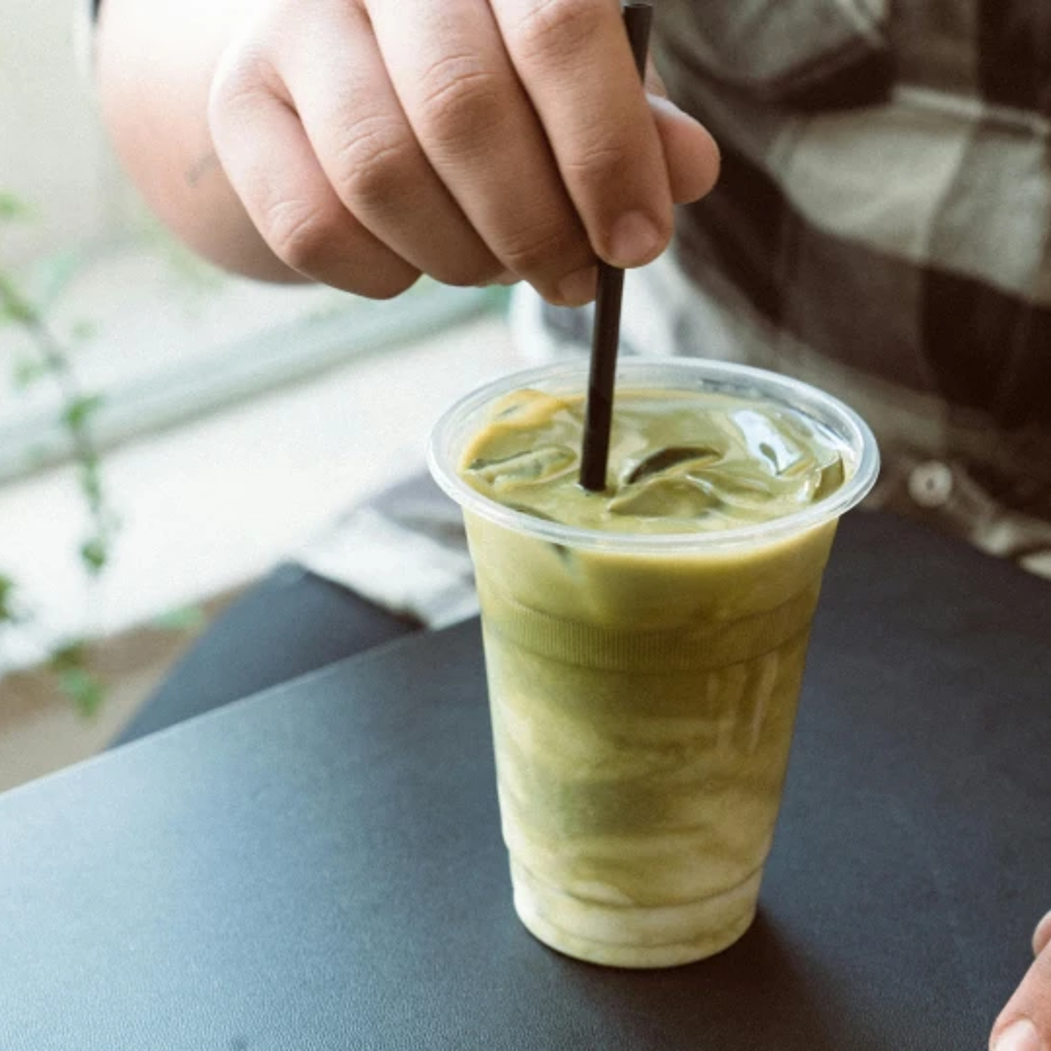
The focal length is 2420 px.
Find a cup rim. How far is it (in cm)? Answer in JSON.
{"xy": [666, 380], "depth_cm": 55.6}
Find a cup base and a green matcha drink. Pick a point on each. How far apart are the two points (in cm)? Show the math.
Cup base: pixel (633, 925), depth ~ 52.2 cm
Green matcha drink: pixel (649, 635), depth ~ 49.5 cm
Gap in the image plane ~ 6.4 cm
Depth gap = 52.2 - 49.5 = 2.7 cm
Total distance = sqrt(gap in the image plane**2 + depth gap**2) = sqrt(6.4**2 + 2.7**2) = 6.9 cm
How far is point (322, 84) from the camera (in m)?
0.526
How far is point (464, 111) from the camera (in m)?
0.502
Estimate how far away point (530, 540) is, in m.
0.492
